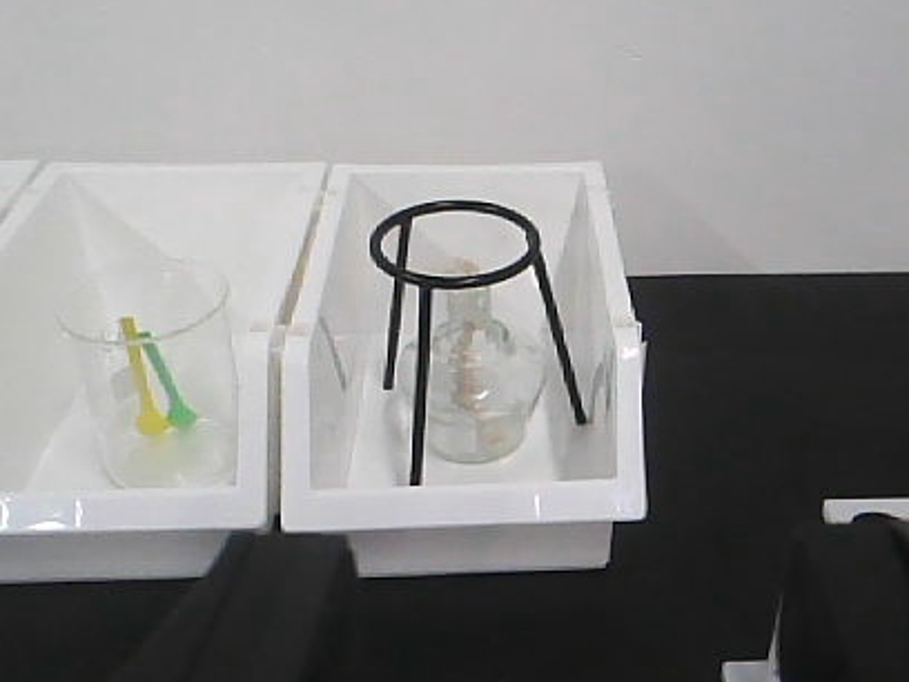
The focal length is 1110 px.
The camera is 387 millimeters above the table.
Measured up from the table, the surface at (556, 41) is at 158 millimeters.
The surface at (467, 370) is 65 millimeters above the table.
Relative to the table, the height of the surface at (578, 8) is 178 millimeters.
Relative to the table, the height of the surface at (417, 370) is 81 millimeters.
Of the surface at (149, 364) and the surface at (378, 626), the surface at (149, 364) is higher.
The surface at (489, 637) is 0 millimeters above the table.
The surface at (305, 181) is 105 millimeters above the table.
